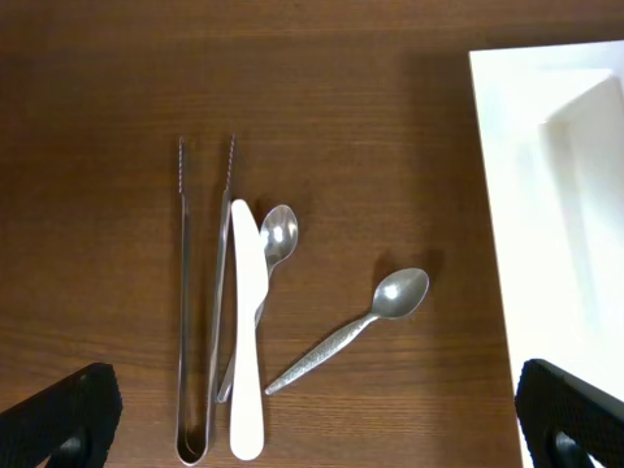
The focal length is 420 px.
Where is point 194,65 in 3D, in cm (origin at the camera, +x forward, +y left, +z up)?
(35.4, 9.8, 14.1)

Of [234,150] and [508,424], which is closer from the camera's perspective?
[508,424]

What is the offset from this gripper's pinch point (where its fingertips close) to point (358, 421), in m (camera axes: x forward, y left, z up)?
(0.180, -0.029, -0.089)

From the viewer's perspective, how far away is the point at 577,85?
10.84 inches

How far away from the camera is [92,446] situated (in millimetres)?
86

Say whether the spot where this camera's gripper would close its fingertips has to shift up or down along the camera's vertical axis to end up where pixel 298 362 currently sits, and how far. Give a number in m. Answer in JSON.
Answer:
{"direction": "down", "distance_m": 0.053}

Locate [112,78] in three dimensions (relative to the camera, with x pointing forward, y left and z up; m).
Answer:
(0.358, 0.169, 0.131)

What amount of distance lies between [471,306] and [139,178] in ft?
0.869

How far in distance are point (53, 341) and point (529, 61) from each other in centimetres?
38.3

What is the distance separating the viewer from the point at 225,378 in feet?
0.950

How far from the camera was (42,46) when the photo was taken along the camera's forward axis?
0.374 metres

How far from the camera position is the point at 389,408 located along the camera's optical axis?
276 mm

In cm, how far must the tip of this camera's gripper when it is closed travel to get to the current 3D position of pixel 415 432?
21.0

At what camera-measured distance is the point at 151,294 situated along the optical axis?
310 mm

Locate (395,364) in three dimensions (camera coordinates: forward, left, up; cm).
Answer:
(28.2, -5.6, -8.8)

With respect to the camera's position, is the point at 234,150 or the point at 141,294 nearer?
the point at 141,294

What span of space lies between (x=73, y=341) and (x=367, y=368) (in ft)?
0.695

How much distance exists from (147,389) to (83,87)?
25.3 cm

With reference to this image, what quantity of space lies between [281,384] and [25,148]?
0.284m

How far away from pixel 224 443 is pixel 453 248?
0.672ft

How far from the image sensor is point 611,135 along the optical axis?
266mm

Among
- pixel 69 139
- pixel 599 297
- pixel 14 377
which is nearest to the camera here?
pixel 599 297

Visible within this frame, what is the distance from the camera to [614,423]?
0.064m

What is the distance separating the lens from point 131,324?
1.003ft

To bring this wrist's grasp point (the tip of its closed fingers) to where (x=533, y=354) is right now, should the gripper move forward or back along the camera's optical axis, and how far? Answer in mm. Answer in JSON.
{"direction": "forward", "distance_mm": 133}

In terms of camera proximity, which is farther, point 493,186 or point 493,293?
point 493,293

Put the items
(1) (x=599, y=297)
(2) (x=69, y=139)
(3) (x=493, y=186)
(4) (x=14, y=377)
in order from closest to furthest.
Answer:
(3) (x=493, y=186) → (1) (x=599, y=297) → (4) (x=14, y=377) → (2) (x=69, y=139)
